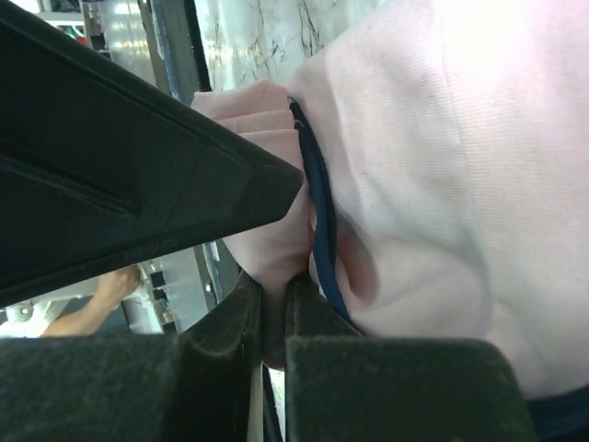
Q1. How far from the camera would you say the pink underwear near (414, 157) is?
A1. 3.1 in

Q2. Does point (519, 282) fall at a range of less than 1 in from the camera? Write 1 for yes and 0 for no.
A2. 0

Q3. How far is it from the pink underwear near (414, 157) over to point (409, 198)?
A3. 0.4 in

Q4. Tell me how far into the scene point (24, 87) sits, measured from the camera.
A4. 2.5 in

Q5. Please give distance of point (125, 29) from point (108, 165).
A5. 17.3 in

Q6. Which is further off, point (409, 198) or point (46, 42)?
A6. Point (409, 198)

